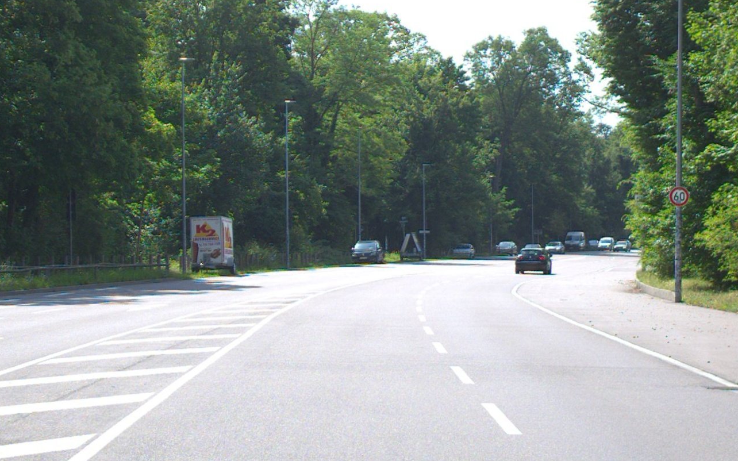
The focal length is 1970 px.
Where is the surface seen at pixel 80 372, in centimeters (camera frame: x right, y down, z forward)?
(-316, 155, 2152)

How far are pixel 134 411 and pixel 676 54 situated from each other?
6258 cm

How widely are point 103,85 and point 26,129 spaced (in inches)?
121

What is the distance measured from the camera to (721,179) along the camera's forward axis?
6299cm

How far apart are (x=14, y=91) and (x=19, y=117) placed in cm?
103

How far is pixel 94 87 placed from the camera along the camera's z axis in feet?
226

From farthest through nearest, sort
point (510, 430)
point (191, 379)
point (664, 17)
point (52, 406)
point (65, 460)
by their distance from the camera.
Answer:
1. point (664, 17)
2. point (191, 379)
3. point (52, 406)
4. point (510, 430)
5. point (65, 460)

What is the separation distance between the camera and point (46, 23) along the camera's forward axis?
6929 centimetres

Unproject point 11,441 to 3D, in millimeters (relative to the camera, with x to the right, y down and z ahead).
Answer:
(-2648, 1547, 14514)

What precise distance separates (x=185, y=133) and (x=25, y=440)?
61.7m

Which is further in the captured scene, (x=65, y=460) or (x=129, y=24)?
(x=129, y=24)

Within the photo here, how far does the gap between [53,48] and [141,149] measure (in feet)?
19.0

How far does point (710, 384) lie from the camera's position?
22.2 metres

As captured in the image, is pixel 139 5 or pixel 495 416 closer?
pixel 495 416

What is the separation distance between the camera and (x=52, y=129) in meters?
68.2

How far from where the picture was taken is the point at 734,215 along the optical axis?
5410cm

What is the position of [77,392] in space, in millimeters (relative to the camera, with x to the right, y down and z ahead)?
(-2825, 1560, 19000)

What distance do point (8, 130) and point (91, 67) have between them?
444cm

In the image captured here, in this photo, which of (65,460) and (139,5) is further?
(139,5)

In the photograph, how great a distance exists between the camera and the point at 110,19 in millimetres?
76316

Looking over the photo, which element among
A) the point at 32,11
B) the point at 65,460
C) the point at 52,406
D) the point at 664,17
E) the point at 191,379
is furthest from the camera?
the point at 664,17

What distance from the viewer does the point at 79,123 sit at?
70870 millimetres

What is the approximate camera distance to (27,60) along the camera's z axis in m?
68.8
